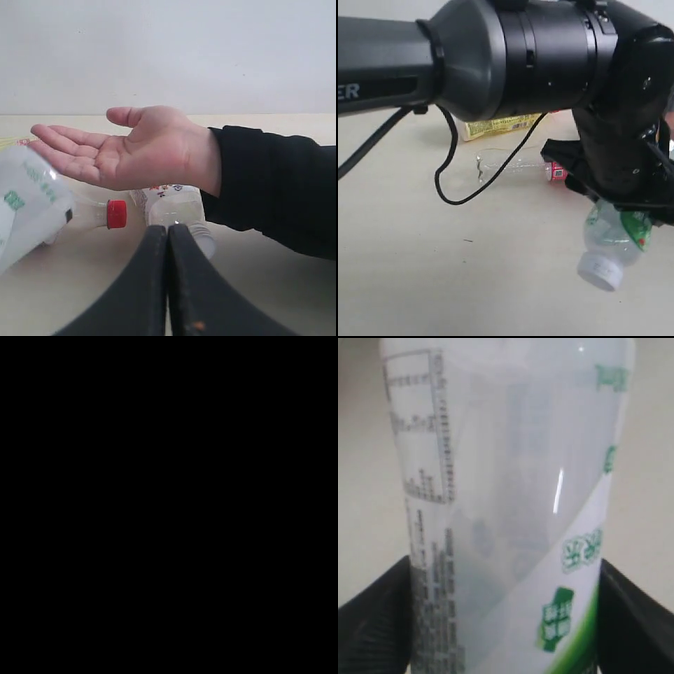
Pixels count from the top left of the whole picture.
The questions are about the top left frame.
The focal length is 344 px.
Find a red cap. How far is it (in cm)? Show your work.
Pixel: (115, 214)
Endpoints: (106, 214), (127, 214)
Apparent span = 127 - 106 = 21 px
True span ≈ 2.1 cm
Distance = focal length × true span / apparent span = 344 × 2.1 / 21 = 34.4 cm
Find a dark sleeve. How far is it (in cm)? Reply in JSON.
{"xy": [290, 189], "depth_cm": 25.3}
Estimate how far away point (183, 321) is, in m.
0.066
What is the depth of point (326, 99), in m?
0.659
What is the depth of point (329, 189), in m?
0.248
